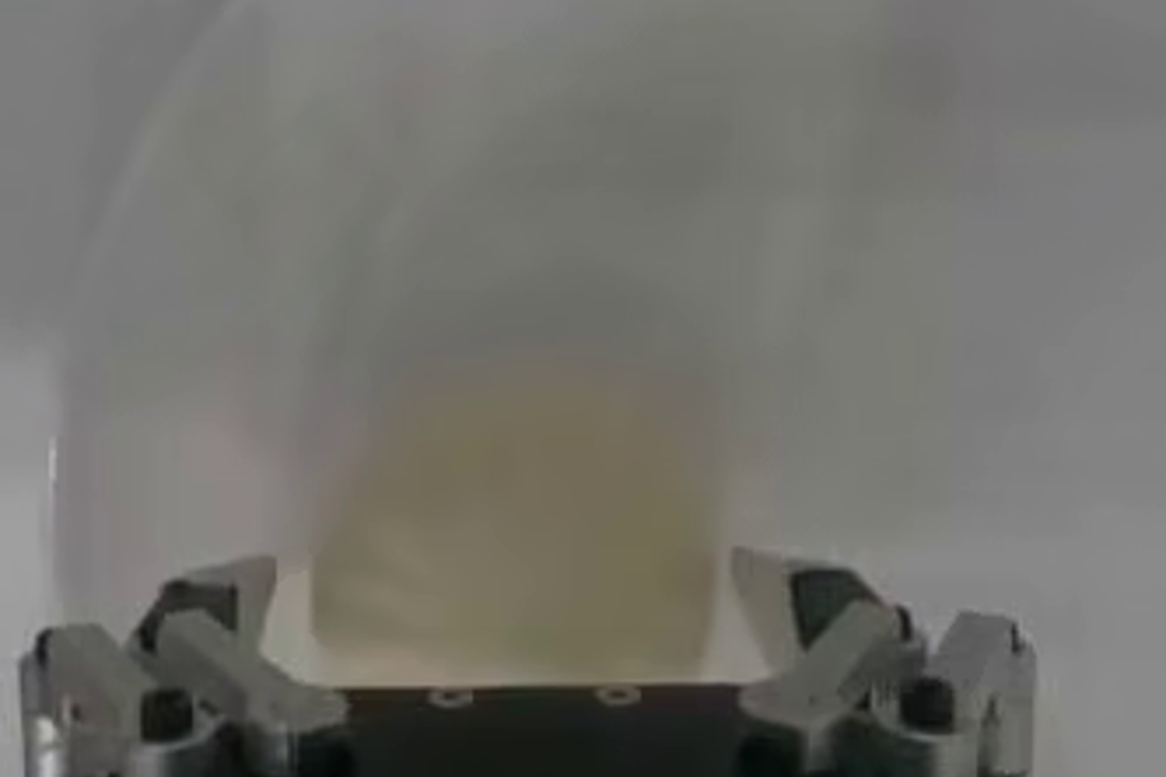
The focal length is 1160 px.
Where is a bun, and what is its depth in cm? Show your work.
Position in the image: (519, 526)
Opposite edges: (327, 526), (716, 526)
Size in pixels = 716 - 327 = 389 px
Real size ≈ 8.4 cm
Distance = focal length · real size / size in pixels = 1160 · 8.4 / 389 = 25.0 cm
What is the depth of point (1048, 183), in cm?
22.5
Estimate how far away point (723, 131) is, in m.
0.224
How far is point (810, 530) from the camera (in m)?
0.237
